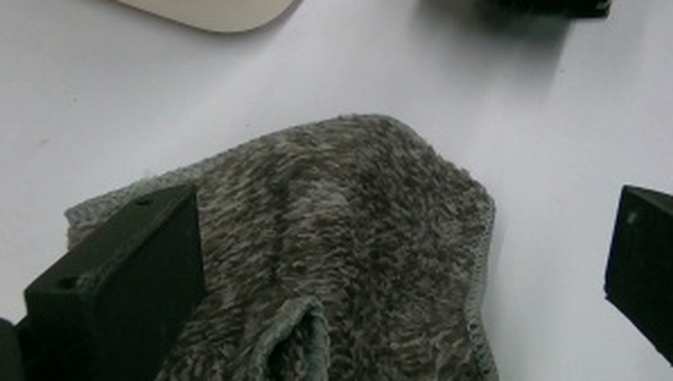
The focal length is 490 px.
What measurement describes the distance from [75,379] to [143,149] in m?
0.144

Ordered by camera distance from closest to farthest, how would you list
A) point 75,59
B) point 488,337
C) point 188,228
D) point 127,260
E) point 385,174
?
point 127,260 < point 188,228 < point 385,174 < point 488,337 < point 75,59

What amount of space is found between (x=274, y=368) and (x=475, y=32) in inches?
7.01

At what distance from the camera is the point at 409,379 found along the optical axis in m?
0.130

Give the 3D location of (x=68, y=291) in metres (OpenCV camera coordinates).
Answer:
(-0.033, 0.013, 0.063)

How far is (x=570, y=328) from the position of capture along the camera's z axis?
16.1 centimetres

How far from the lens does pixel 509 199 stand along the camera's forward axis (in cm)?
18.2

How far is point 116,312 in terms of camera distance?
0.228 feet

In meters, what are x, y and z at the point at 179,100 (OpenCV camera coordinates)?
(-0.065, -0.038, 0.207)

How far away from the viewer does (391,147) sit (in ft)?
0.484

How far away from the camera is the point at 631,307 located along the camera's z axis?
3.50 inches

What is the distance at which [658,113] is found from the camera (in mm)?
197

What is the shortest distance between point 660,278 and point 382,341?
0.073 metres

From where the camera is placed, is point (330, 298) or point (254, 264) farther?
point (254, 264)

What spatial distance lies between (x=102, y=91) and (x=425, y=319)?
0.163 metres

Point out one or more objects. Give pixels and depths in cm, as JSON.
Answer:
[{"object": "grey towel", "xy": [357, 278], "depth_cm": 11.8}]

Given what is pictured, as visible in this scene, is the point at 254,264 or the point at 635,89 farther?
the point at 635,89

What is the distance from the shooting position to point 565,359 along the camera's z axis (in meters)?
0.157
